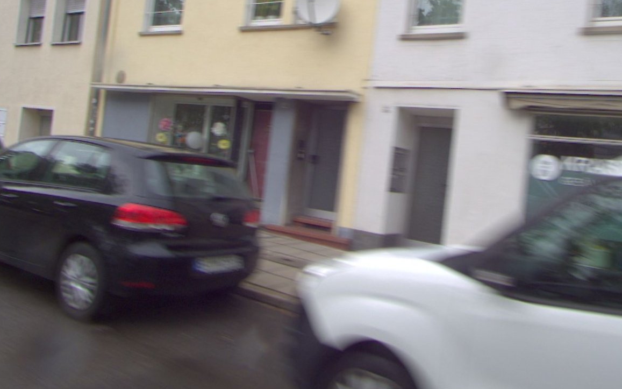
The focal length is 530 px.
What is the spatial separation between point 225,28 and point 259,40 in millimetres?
936

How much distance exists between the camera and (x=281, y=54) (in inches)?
382

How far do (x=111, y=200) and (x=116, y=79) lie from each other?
8.77 meters

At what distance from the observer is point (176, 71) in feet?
37.1

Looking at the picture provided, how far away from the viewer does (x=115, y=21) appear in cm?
1250

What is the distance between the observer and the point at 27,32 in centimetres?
1500

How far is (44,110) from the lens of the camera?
14627mm

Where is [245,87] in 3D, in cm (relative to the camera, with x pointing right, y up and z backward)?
(-121, 195, -1016)

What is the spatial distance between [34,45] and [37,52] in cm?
28

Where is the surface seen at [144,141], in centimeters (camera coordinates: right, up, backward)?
(-354, 111, -1179)

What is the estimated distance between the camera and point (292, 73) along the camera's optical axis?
954 cm

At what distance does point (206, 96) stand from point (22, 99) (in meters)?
6.57

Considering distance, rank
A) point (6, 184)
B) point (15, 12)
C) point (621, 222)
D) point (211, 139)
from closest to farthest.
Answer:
point (621, 222) → point (6, 184) → point (211, 139) → point (15, 12)

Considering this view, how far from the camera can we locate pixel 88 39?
12876 mm

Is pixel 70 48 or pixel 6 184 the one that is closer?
pixel 6 184

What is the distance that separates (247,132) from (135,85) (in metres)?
2.73

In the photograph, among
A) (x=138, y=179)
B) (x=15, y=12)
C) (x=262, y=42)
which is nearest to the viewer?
(x=138, y=179)

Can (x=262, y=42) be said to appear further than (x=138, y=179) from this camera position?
Yes

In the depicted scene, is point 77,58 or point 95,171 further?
point 77,58

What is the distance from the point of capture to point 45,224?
4877 millimetres

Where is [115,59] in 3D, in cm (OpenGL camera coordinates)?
(-442, 297, -1248)

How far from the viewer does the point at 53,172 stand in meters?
5.28

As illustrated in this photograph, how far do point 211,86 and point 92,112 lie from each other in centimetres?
375
